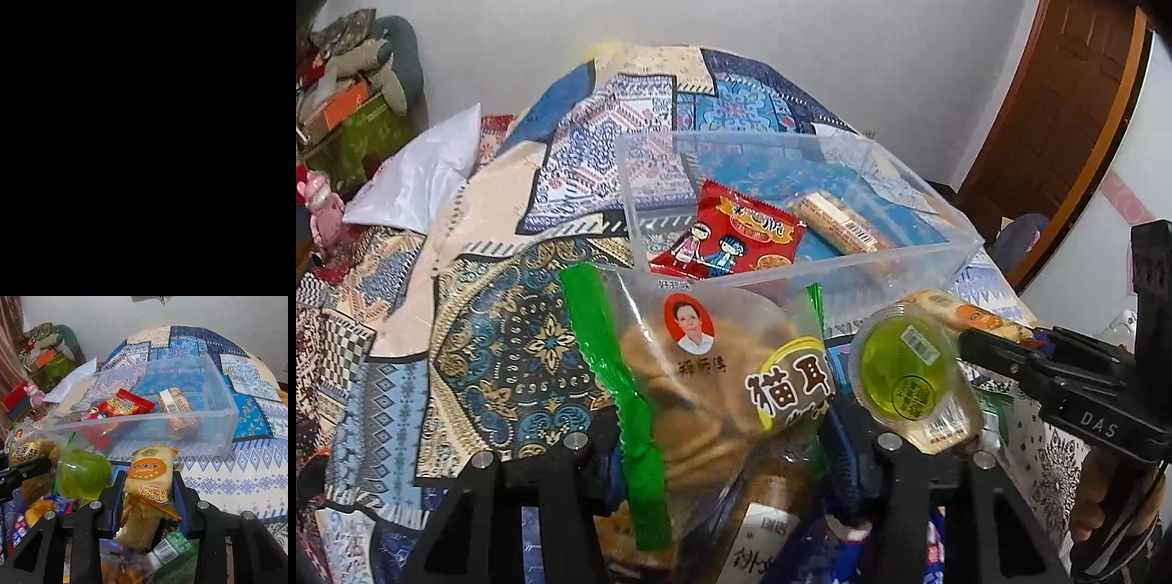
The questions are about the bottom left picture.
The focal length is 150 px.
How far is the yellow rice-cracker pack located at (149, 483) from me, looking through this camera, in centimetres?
10.0 cm, roughly.

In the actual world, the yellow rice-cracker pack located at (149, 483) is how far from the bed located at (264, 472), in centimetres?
Straight line: 14.7 cm.

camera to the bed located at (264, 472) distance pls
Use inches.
The depth is 5.6 in.

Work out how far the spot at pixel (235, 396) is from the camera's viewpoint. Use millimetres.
241 mm or so.

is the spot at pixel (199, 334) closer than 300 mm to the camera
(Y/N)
N

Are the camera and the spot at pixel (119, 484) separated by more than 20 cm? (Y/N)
N

